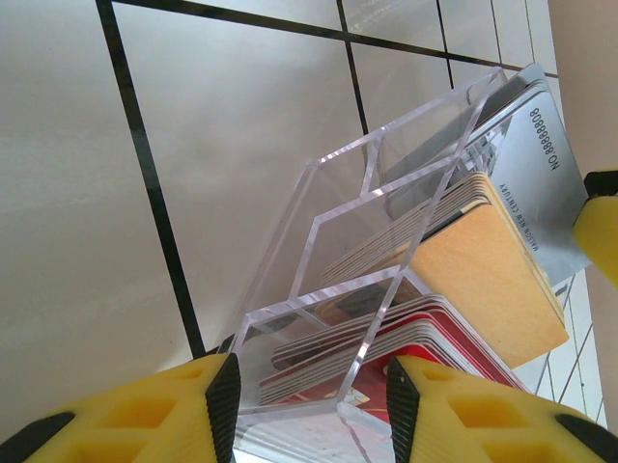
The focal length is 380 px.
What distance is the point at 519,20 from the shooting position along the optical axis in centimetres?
34.2

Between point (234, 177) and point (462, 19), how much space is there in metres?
0.22

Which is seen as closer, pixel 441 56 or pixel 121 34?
pixel 121 34

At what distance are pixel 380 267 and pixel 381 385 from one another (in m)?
0.03

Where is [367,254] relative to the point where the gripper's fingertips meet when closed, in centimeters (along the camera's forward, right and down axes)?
(1.4, 1.6, -2.8)

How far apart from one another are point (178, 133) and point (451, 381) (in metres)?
0.09

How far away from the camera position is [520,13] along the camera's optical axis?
1.134 feet

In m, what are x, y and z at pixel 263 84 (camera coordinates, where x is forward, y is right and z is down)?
(0.129, -0.015, -0.051)

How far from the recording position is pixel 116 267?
9.3cm

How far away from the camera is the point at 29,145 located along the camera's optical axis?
0.08m

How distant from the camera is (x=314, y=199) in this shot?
142 mm

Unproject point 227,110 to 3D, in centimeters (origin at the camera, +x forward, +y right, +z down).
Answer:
(11.8, -2.5, -3.8)

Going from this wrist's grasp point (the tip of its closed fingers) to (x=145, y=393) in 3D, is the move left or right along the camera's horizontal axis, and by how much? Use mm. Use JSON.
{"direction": "left", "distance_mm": 32}

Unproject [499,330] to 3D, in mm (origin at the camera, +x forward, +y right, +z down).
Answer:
(125, 63, 32)

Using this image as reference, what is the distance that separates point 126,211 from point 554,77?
19.15 inches

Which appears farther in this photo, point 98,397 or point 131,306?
point 131,306

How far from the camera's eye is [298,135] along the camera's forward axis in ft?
0.46

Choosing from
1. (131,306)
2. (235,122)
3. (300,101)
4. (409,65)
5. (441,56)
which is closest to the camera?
(131,306)

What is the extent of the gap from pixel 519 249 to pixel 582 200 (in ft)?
0.13

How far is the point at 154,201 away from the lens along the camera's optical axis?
101mm

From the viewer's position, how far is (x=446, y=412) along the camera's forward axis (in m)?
0.06

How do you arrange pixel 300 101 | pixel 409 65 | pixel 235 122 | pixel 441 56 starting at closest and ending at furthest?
1. pixel 235 122
2. pixel 300 101
3. pixel 409 65
4. pixel 441 56

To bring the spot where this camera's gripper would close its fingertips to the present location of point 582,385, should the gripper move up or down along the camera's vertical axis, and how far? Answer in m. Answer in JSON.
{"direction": "down", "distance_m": 0.133}

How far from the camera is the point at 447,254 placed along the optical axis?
0.341 ft

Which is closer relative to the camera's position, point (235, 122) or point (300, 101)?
point (235, 122)

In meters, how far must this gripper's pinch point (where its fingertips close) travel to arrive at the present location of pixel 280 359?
0.01
